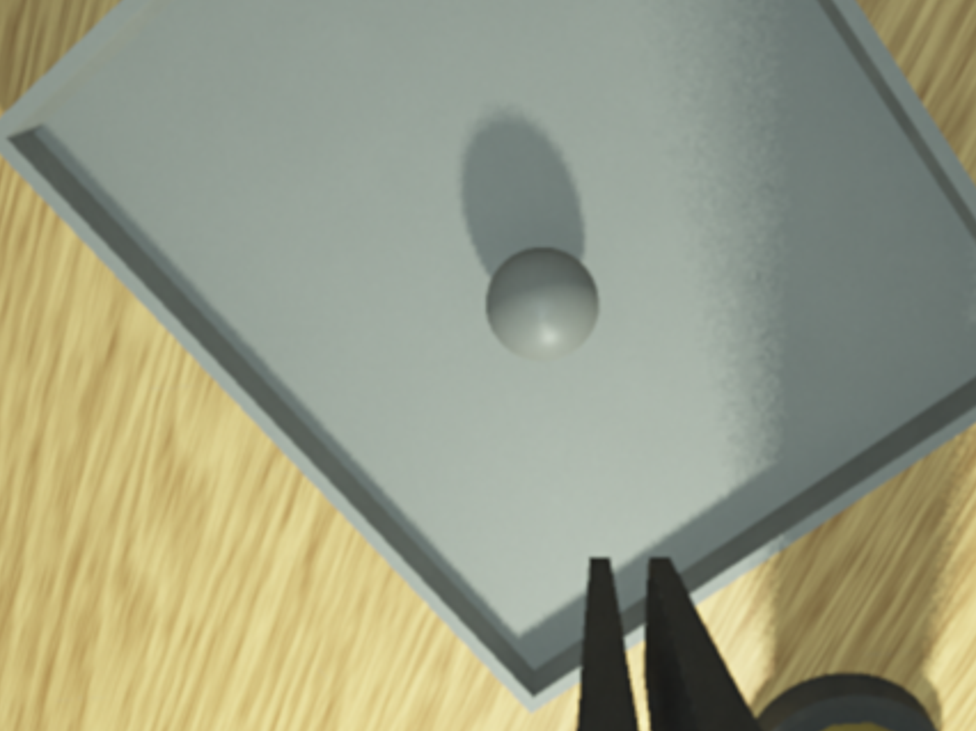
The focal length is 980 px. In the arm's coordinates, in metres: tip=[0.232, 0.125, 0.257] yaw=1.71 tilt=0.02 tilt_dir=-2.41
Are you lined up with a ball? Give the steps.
Ball: at (541, 303)
Spot straight below the gripper: (580, 220)
Offset right in the image ≈ -0.014 m
Offset up in the image ≈ -0.022 m
Image right, in the arm's axes = (cos(yaw), sin(yaw)) = (cos(1.71), sin(1.71)) = (-0.139, 0.990)
Image up, in the arm's axes = (-sin(yaw), cos(yaw)) = (-0.990, -0.139)
Move = offset right · image right + offset up · image up = -0.014 · (-0.139, 0.990) + (-0.022) · (-0.990, -0.139) = (0.024, -0.011) m
New position = tip + move = (0.232, 0.125) + (0.024, -0.011) = (0.256, 0.114) m
Length of the move = √(0.024² + (-0.011)²) = 0.026 m
Lined up (within 0.02 m)? 0.026 ≥ 0.02, so no
